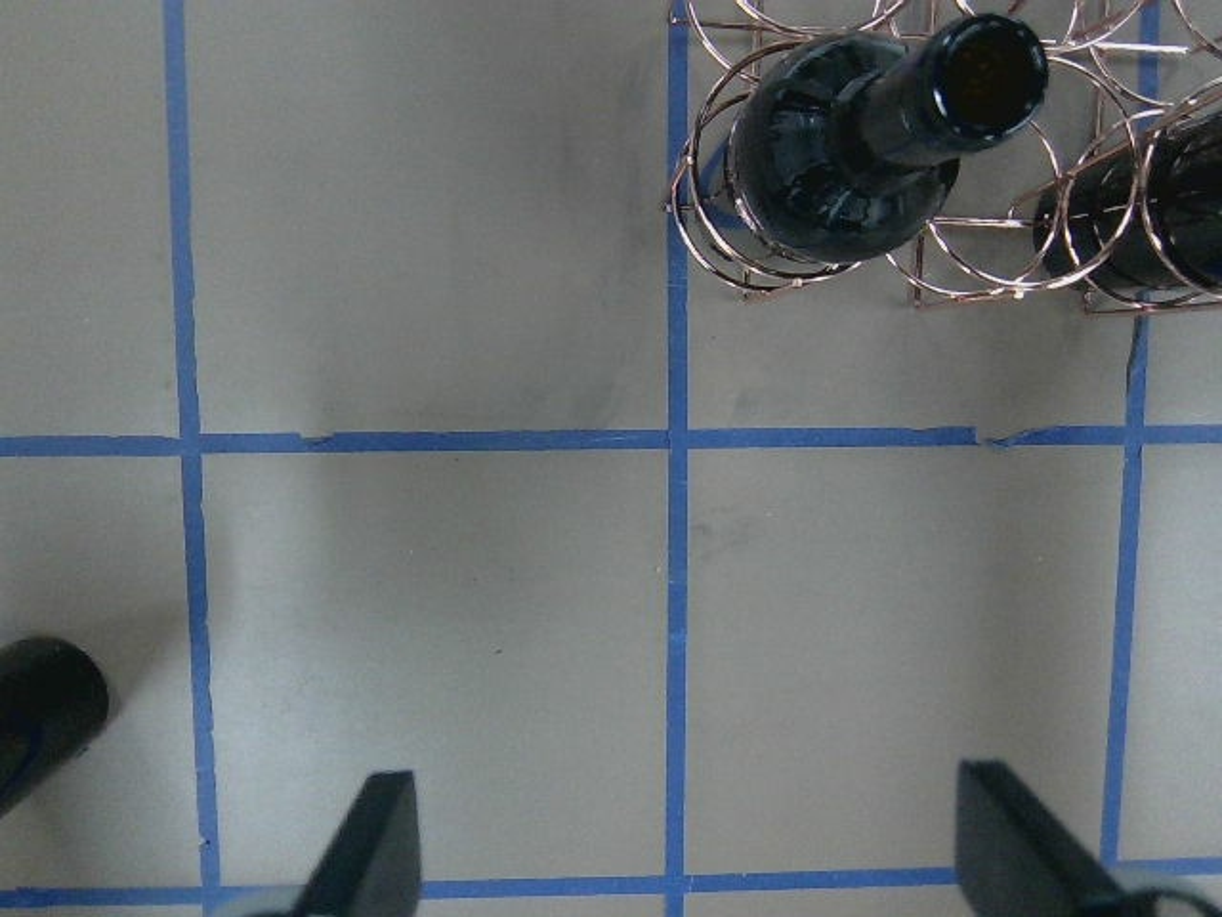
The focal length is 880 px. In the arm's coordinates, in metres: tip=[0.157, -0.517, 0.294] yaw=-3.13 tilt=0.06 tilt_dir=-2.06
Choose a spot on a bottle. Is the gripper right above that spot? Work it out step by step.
Bottle: at (846, 144)
Where the gripper would land: (625, 548)
Offset right in the picture ≈ 0.056 m
Offset up in the picture ≈ 0.140 m
Picture right, in the arm's axes = (cos(yaw), sin(yaw)) = (cos(-3.13), sin(-3.13)) = (-1.000, -0.012)
Picture up, in the arm's axes = (-sin(yaw), cos(yaw)) = (0.012, -1.000)
Move = offset right × picture right + offset up × picture up = 0.056 × (-1.000, -0.012) + 0.140 × (0.012, -1.000) = (-0.054, -0.141) m
New position = tip + move = (0.157, -0.517) + (-0.054, -0.141) = (0.103, -0.658) m
Length of the move = √((-0.054)² + (-0.141)²) = 0.151 m
Lined up (within 0.02 m)? 0.151 ≥ 0.02, so no
